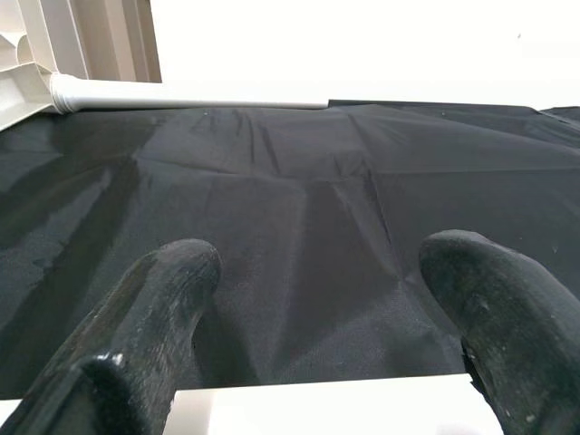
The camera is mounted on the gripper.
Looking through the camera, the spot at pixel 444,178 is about 33.0 cm away.
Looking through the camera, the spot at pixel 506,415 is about 7.1 cm away.
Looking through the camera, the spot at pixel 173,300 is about 7.2 cm away.
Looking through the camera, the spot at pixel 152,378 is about 6.5 cm away.
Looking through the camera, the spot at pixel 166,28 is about 48.9 cm away.
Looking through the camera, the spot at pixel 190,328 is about 8.1 cm away.
